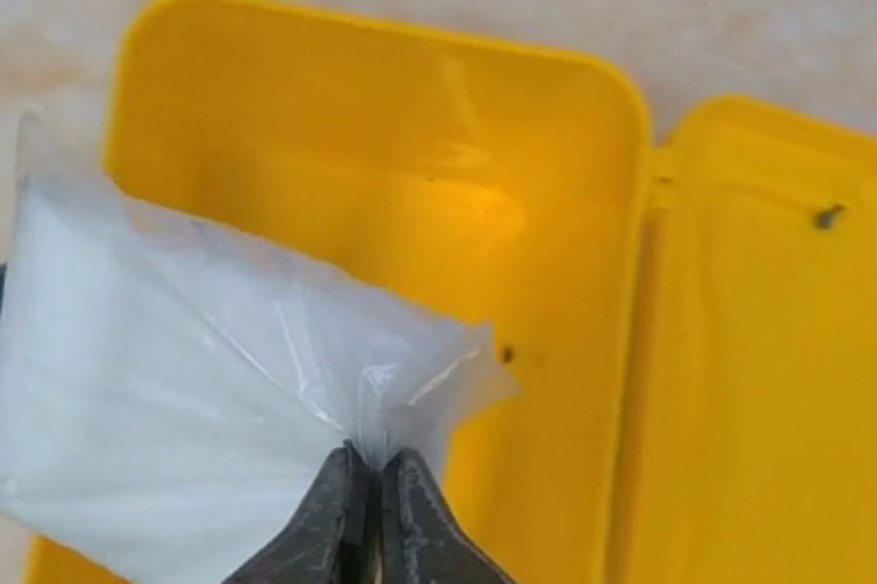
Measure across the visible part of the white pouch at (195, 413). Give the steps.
True size ≈ 6.5 cm
Edge pixels: (121, 576), (273, 243)
Apparent size = √((273 − 121)² + (576 − 243)²) = 366 px
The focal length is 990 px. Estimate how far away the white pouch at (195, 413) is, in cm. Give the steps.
Depth = focal length × true size ÷ apparent size = 990 × 6.5 ÷ 366 = 17.6 cm
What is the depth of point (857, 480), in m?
0.344
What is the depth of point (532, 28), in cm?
42.6
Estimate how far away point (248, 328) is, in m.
0.160
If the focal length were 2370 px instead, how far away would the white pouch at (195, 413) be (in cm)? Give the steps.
Depth = focal length × true size ÷ apparent size = 2370 × 6.5 ÷ 366 = 42.1 cm
